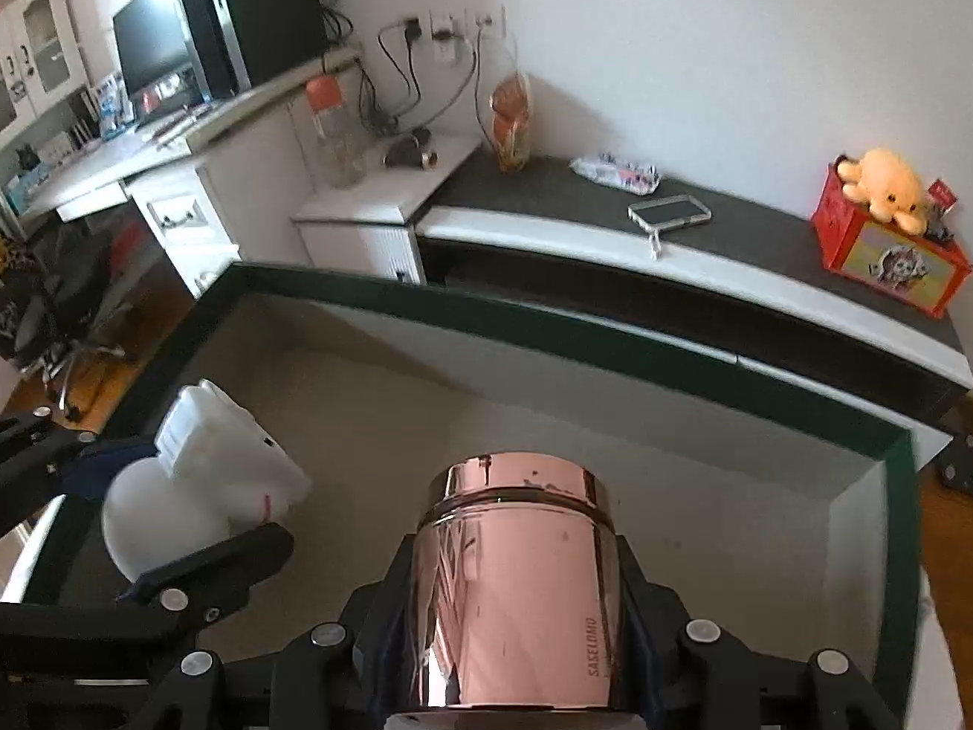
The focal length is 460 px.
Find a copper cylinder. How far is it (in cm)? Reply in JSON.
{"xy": [514, 619], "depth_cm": 7.3}
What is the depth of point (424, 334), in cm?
16.4
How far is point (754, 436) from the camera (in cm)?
13.9
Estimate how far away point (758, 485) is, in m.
0.154
